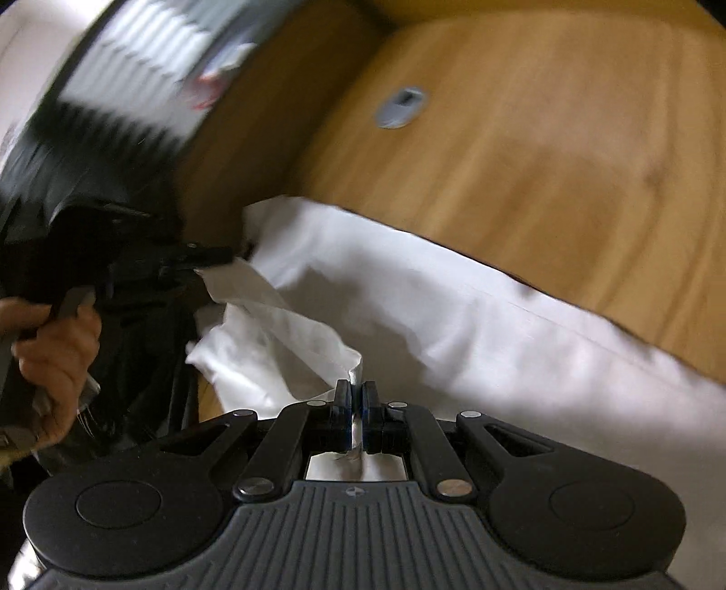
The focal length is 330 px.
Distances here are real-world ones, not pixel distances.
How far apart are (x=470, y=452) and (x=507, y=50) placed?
32.9 centimetres

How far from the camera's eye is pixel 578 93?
163 millimetres

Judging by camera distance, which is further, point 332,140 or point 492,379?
point 332,140

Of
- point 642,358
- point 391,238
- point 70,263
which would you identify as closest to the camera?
point 642,358

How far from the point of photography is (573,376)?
13.3 centimetres

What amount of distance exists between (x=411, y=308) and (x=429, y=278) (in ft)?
0.07

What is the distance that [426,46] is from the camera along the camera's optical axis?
0.31 m

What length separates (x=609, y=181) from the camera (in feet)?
0.46

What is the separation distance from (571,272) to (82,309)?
0.950ft

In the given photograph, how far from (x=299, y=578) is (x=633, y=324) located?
0.16 metres

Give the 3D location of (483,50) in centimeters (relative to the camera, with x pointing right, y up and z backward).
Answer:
(12.2, 25.2, -24.0)

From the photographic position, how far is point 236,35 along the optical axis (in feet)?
0.99

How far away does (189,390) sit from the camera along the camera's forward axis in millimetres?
393

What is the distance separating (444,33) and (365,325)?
362 mm

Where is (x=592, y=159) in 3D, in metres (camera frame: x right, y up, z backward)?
(0.138, 0.088, -0.150)

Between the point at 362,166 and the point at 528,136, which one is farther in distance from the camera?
the point at 362,166

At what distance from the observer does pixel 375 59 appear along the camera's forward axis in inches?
15.10

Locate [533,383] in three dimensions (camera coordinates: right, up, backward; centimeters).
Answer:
(8.5, -3.7, -14.6)

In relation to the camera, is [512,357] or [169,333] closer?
[512,357]

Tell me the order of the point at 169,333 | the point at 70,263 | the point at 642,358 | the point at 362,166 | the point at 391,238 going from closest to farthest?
the point at 642,358 < the point at 70,263 < the point at 391,238 < the point at 362,166 < the point at 169,333

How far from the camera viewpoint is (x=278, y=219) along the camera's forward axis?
0.36 metres

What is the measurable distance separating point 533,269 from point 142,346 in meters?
0.43

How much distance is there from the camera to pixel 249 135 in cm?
36.8
